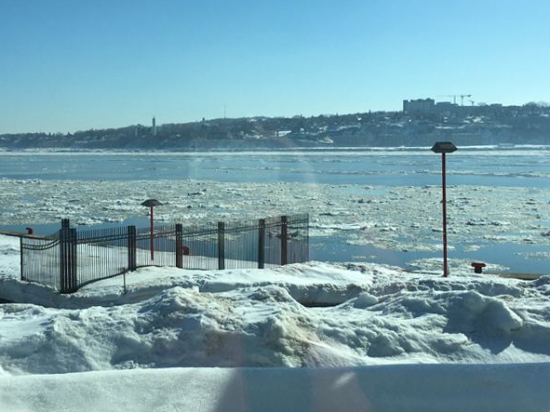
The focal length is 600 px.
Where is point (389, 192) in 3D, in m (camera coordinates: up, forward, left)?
(0.93, 42.32, -7.92)

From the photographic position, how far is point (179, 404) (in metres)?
3.86

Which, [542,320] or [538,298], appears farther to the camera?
[538,298]

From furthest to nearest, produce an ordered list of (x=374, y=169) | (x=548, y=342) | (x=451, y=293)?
(x=374, y=169)
(x=451, y=293)
(x=548, y=342)

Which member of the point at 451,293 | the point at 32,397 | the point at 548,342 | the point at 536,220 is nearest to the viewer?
the point at 32,397

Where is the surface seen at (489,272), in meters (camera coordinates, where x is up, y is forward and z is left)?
(-1.75, 16.21, -5.62)

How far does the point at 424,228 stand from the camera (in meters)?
26.2

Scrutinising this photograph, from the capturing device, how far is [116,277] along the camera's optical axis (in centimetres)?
1336

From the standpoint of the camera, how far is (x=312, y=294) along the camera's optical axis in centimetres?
1205

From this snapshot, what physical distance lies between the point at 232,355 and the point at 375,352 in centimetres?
153

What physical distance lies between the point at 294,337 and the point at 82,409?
3.03 metres

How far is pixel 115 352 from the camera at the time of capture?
652cm

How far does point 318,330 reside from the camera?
6.76 metres

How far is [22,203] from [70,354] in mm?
33646

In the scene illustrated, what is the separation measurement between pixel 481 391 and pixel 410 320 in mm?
3271

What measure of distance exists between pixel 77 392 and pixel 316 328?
3.41 m

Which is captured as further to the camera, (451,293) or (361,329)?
(451,293)

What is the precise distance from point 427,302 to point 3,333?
5242 mm

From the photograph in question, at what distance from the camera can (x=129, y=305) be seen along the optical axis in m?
8.19

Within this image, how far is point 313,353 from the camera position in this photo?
244 inches

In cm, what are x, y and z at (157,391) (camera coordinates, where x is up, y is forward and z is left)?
(-121, 394, 77)

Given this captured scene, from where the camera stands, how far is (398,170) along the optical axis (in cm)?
6853

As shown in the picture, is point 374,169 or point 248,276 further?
point 374,169
